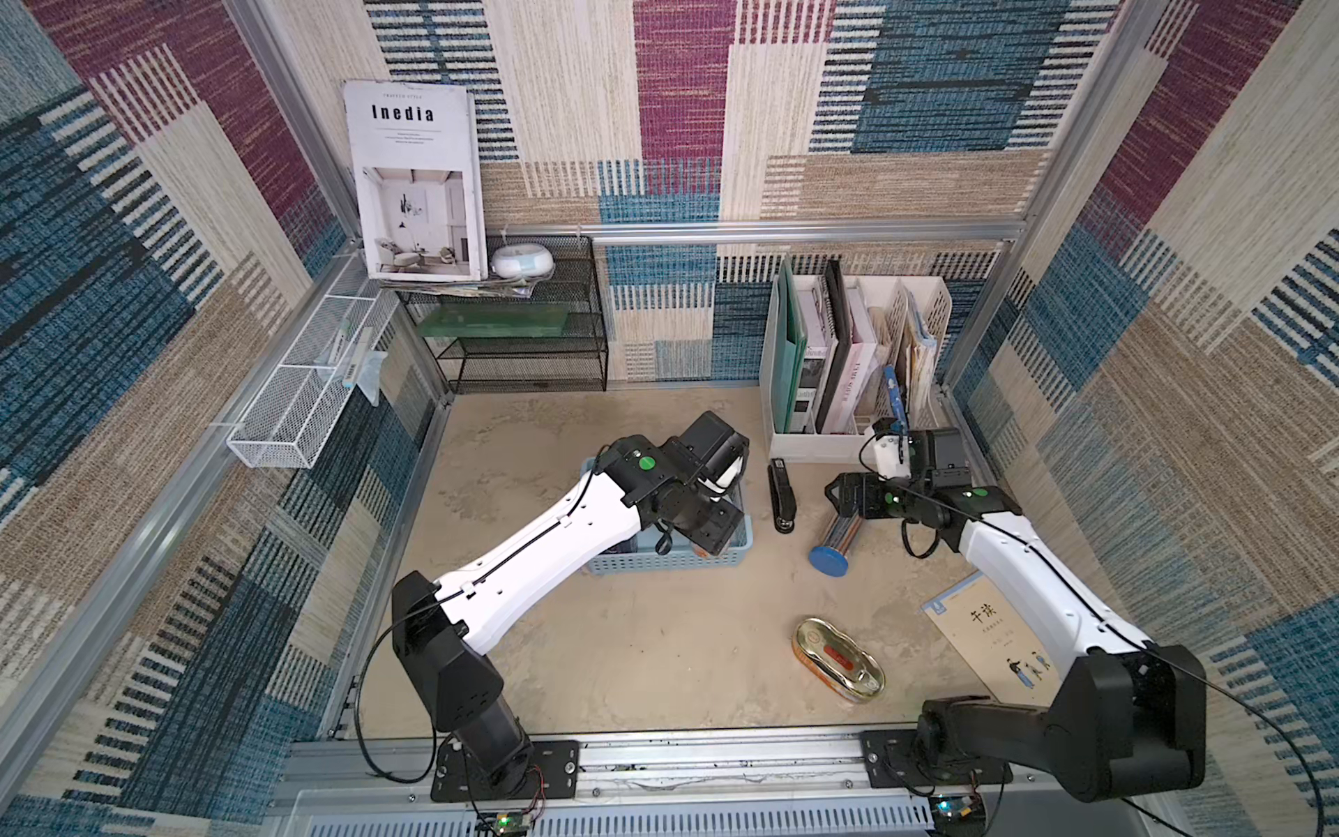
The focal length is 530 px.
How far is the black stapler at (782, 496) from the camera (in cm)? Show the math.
Physical span ≈ 15.1 cm
Endpoints: (776, 457), (787, 534)
Apparent span = √((787 - 776)² + (534 - 457)²) = 78 px
Depth = focal length · physical span / apparent span = 530 · 15.1 / 78 = 102.6 cm
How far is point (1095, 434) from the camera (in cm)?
84.1
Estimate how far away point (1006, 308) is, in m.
1.053
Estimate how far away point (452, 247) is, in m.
0.817
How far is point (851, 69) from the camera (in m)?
0.775
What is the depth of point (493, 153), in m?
0.856
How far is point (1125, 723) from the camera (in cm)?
41.0
